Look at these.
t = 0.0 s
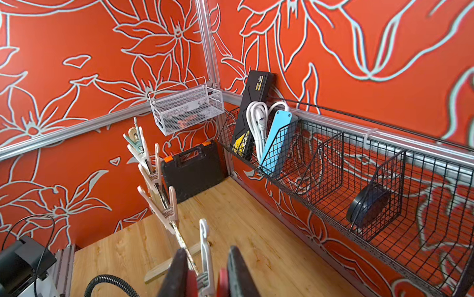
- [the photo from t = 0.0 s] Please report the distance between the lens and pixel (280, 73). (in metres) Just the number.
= 0.621
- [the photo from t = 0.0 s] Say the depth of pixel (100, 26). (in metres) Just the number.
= 0.666
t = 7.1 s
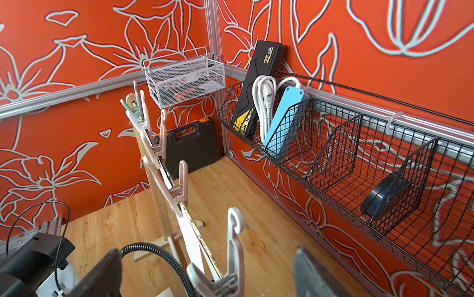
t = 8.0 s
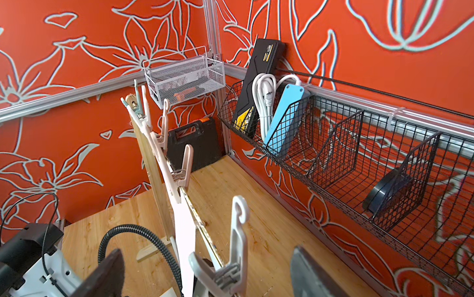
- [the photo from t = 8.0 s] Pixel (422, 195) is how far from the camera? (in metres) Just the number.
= 0.407
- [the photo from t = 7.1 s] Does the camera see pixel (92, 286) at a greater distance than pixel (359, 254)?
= No.
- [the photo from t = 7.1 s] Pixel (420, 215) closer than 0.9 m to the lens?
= Yes.
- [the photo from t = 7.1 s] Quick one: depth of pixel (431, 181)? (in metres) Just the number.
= 0.417
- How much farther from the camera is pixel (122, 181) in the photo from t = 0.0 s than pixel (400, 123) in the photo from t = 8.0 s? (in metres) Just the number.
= 0.482
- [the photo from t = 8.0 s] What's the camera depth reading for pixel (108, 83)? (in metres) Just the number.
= 0.694
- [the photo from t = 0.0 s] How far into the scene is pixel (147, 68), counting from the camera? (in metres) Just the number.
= 0.792
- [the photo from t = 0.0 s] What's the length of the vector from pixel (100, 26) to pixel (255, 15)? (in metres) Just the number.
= 0.511
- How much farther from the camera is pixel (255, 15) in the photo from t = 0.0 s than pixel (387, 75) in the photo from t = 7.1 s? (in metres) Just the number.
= 0.203
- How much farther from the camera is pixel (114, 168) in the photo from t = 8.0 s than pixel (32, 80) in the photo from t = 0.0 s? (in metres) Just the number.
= 0.225
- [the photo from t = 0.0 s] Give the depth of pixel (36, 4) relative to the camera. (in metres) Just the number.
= 0.561
